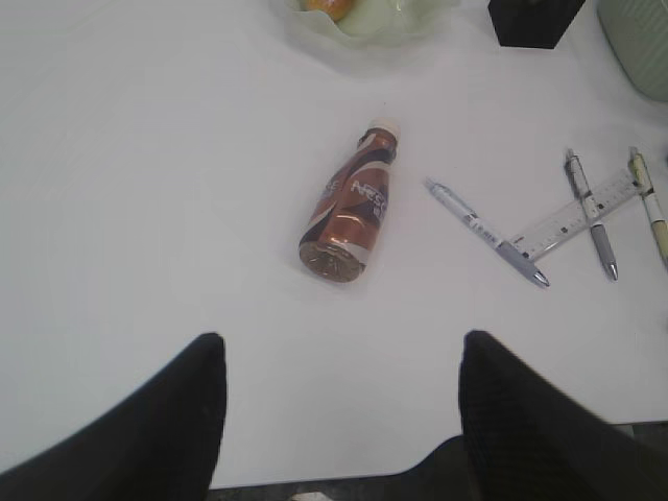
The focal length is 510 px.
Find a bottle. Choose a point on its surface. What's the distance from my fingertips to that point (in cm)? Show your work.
Where the fingertips would meet: pixel (344, 368), depth ≈ 12.0 cm
Bottle: pixel (337, 242), depth ≈ 39.8 cm
Ahead = object depth - fingertip depth = 39.8 - 12.0 = 27.8 cm
Right of the fingertips ≈ 0.0 cm
Down from the fingertips ≈ -2.5 cm
Distance = √(ahead² + right² + down²) = √(27.8² + 0.0² + (-2.5)²) = 27.9 cm
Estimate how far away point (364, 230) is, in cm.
41.2
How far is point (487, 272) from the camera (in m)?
0.472
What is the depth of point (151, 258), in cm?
43.0
